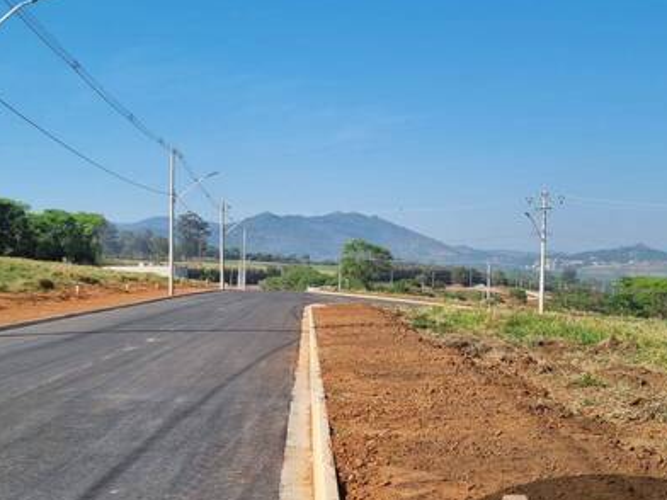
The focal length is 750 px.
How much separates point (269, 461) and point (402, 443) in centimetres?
130

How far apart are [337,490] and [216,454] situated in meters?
1.95

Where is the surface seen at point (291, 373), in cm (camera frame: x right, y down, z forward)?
(-77, 223, 1343)

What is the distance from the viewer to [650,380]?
38.0 ft

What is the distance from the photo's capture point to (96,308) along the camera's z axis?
30796mm

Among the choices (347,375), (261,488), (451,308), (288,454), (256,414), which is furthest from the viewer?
(451,308)

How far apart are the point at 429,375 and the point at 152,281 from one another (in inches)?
2263

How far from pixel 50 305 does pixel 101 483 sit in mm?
27795

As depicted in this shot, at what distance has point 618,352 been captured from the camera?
53.4ft

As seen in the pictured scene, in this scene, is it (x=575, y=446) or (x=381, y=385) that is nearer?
(x=575, y=446)

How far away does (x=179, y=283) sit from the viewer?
7298 centimetres

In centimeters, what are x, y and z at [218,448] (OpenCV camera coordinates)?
(-118, 203, 753)

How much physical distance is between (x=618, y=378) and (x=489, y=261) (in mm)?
49262

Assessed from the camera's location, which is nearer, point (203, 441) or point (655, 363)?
point (203, 441)

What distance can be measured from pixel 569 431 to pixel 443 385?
321 centimetres

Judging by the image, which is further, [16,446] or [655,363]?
[655,363]

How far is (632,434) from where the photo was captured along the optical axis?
25.7 feet

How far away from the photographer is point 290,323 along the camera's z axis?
2526 centimetres

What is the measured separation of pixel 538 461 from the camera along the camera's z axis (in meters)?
6.29

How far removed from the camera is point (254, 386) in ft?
38.0

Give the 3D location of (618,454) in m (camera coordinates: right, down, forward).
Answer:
(2.41, 1.75, 6.62)

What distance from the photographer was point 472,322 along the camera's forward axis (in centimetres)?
2566

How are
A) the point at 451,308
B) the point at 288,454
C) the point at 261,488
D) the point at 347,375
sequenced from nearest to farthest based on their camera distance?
the point at 261,488
the point at 288,454
the point at 347,375
the point at 451,308
